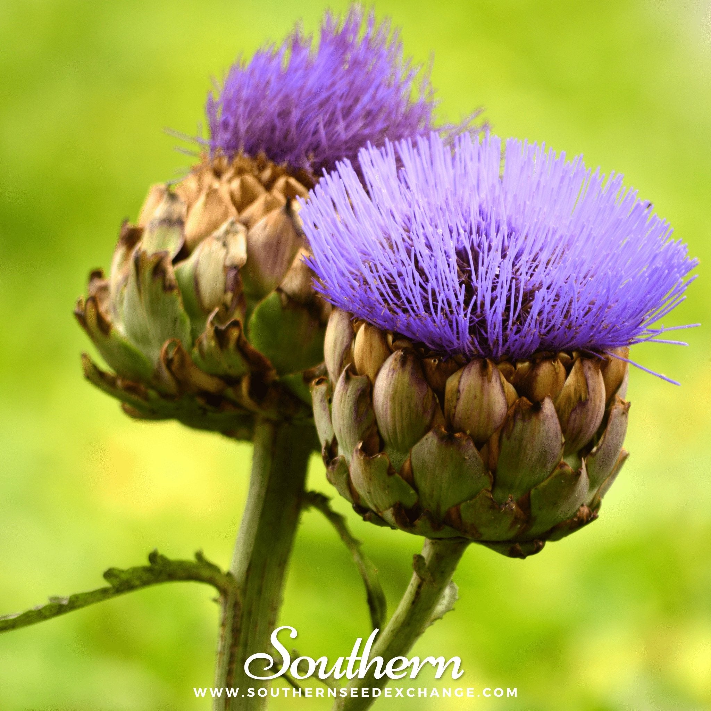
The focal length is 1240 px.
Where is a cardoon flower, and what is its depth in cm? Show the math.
Location: (243, 237)
Endpoints: (151, 418), (360, 13)
Apparent size = √((360 − 151)² + (418 − 13)²) = 456 px
Physical size ≈ 13.0 cm
Distance from the camera = focal length × physical size ÷ apparent size = 1240 × 13.0 ÷ 456 = 35.4 cm
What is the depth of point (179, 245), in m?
0.349
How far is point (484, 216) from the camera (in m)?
0.314
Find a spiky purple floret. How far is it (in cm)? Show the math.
Location: (493, 250)
Endpoints: (303, 219), (687, 278)
Apparent size = √((687 − 303)² + (278 − 219)²) = 389 px
Physical size ≈ 9.6 cm
Distance from the camera = focal length × physical size ÷ apparent size = 1240 × 9.6 ÷ 389 = 30.6 cm
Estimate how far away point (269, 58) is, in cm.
37.9
